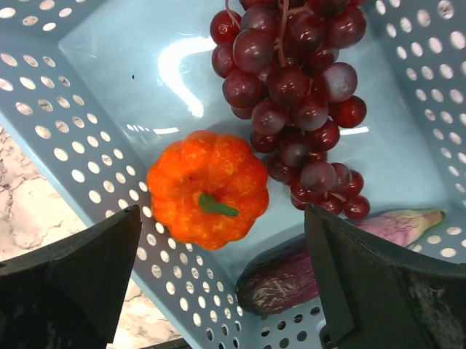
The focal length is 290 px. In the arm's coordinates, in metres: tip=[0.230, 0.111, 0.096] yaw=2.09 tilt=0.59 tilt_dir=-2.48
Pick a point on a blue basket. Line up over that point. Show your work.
Blue basket: pixel (109, 80)
Going straight down, the gripper lands at: (226, 206)
Error right in the picture ≈ -0.095 m
Error up in the picture ≈ 0.072 m
Picture right, in the arm's axes = (cos(yaw), sin(yaw)) = (cos(2.09), sin(2.09)) = (-0.496, 0.868)
Picture up, in the arm's axes = (-sin(yaw), cos(yaw)) = (-0.868, -0.496)
Move = error right × picture right + error up × picture up = -0.095 × (-0.496, 0.868) + 0.072 × (-0.868, -0.496) = (-0.015, -0.118) m
New position = tip + move = (0.230, 0.111) + (-0.015, -0.118) = (0.215, -0.007) m
Distance to move = √((-0.015)² + (-0.118)²) = 0.119 m
Already lined up (within 0.02 m)? 0.119 ≥ 0.02, so no
